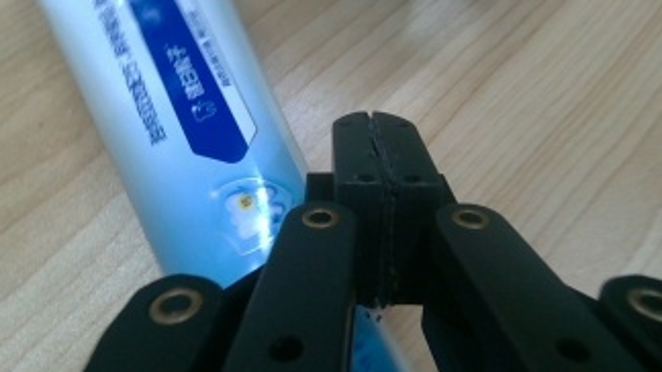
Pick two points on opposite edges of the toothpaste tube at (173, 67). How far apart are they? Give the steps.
Actual size: about 4.1 cm
Edges: (90, 108), (245, 34)
Size in pixels = sqrt((245 - 90)^2 + (108 - 34)^2) = 172 px
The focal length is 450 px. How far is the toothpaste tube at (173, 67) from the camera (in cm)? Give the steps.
Depth = focal length * actual size / size in pixels = 450 * 4.1 / 172 = 10.7 cm
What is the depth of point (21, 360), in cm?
10.6
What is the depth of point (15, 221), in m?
0.114
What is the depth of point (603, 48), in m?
0.153
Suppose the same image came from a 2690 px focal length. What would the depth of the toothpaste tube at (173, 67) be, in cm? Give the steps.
Depth = focal length * actual size / size in pixels = 2690 * 4.1 / 172 = 64.1 cm
